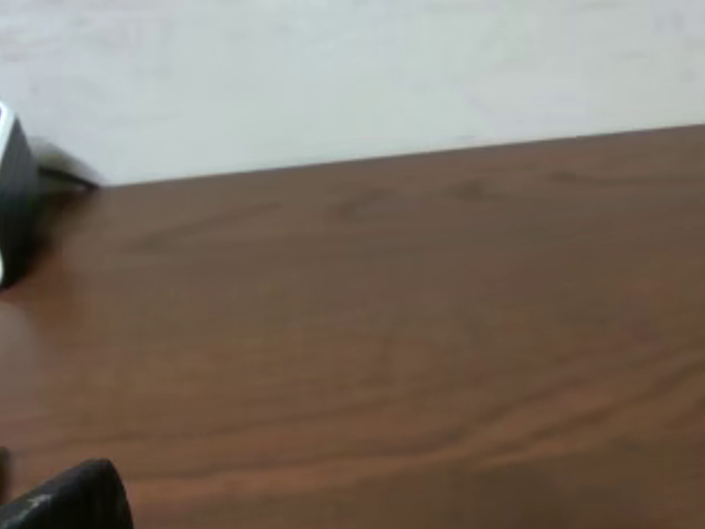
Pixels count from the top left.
What's nearer the camera in this picture, point column 586, row 509 or point column 520, row 17? Point column 586, row 509
If you measured from the camera, would point column 462, row 118 or point column 104, row 408 be closer? Point column 104, row 408
From the camera's point of view, is point column 657, row 242 more than 0.25 m away? Return a boolean. True
How far from the camera would you say point column 148, row 343 is, in m? 0.435 m
What is the distance between the camera and point column 432, row 173, in m? 0.579 m
